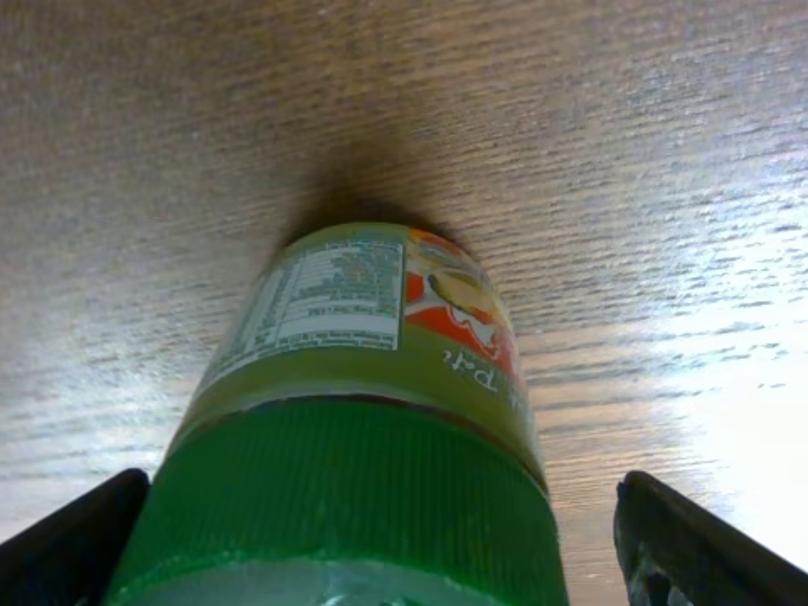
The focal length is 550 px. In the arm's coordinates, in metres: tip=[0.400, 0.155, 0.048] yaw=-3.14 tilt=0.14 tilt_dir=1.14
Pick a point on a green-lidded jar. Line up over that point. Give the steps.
Green-lidded jar: pixel (347, 495)
Spot straight below the gripper: (392, 325)
Gap right in the picture ~ -0.002 m
Gap up in the picture ~ 0.027 m (measured parallel to the ground, though from here the point appears below the landing spot)
Picture right, in the arm's axes = (cos(yaw), sin(yaw)) = (cos(-3.14), sin(-3.14)) = (-1.000, -0.002)
Picture up, in the arm's axes = (-sin(yaw), cos(yaw)) = (0.002, -1.000)
Move = gap right * picture right + gap up * picture up = -0.002 * (-1.000, -0.002) + 0.027 * (0.002, -1.000) = (0.002, -0.027) m
Target = tip + move = (0.400, 0.155) + (0.002, -0.027) = (0.402, 0.128) m
Distance to move = sqrt(0.002**2 + (-0.027)**2) = 0.027 m
Lined up before moving (within 0.02 m)? 0.027 >= 0.02, so no
